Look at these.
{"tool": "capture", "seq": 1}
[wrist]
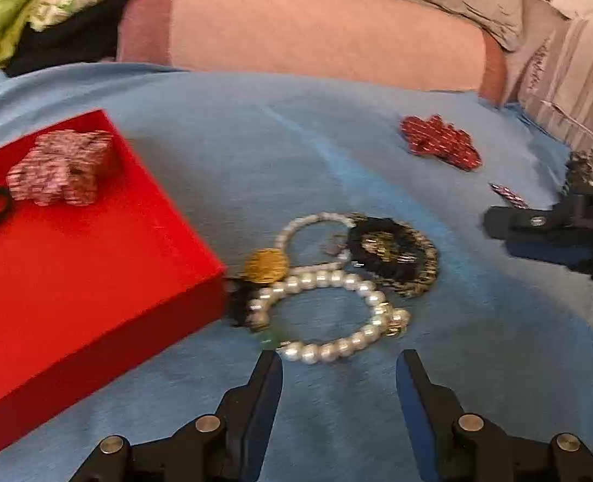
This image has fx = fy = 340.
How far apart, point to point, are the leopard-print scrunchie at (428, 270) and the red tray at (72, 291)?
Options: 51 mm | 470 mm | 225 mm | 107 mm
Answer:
225 mm
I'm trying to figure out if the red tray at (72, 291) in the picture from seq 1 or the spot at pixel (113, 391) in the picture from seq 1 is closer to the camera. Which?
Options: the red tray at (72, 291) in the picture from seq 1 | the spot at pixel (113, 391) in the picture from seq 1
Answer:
the spot at pixel (113, 391) in the picture from seq 1
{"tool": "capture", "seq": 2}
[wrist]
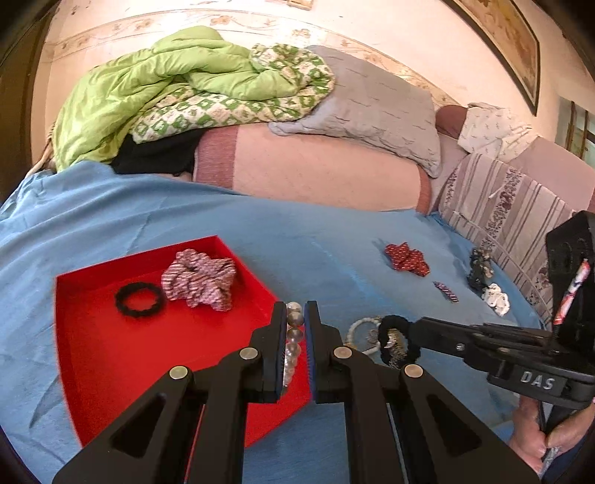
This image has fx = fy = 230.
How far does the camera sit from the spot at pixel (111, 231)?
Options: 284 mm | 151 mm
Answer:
284 mm
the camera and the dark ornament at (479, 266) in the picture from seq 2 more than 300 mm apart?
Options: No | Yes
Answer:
Yes
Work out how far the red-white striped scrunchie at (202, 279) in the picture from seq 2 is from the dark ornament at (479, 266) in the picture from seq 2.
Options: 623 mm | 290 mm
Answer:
623 mm
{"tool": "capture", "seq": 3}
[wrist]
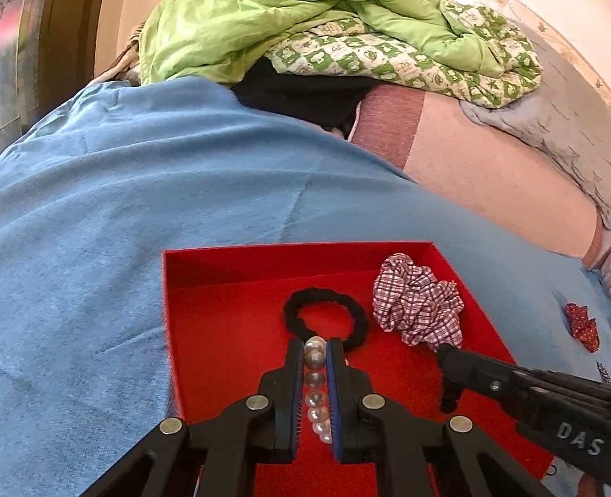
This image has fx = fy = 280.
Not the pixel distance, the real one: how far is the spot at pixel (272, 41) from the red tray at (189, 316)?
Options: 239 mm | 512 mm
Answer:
512 mm
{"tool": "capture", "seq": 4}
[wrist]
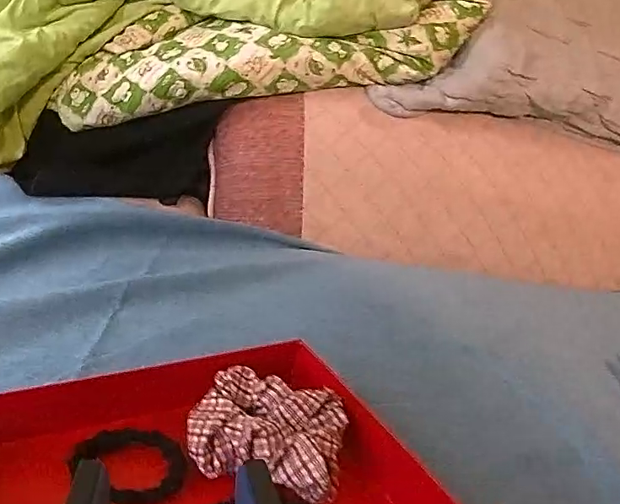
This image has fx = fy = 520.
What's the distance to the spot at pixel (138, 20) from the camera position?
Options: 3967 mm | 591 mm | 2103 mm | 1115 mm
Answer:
591 mm
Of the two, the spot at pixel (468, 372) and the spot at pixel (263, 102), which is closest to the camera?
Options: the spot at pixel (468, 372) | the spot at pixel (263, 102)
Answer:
the spot at pixel (468, 372)
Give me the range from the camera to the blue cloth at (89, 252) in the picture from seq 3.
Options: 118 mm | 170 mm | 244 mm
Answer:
170 mm
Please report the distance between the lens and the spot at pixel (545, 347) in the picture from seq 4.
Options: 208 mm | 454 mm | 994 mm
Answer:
454 mm
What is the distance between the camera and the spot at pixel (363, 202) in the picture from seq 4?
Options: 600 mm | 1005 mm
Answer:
600 mm
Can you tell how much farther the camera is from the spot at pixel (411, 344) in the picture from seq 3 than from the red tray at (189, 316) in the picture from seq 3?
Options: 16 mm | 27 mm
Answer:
27 mm
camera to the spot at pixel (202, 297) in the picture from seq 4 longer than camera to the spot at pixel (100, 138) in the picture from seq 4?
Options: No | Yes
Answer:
No
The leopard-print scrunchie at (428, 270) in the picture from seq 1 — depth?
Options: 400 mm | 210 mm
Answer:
210 mm
